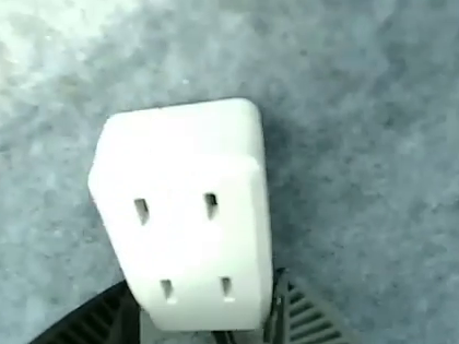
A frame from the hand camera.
The white socket block at 178,175 less wide than 0.6 in?
no
distance camera the white socket block at 178,175
3.2 in
